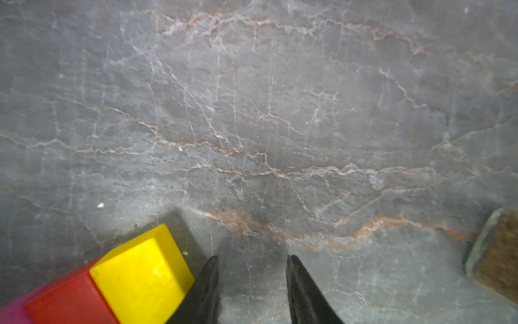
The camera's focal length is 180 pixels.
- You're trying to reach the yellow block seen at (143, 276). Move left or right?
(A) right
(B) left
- B
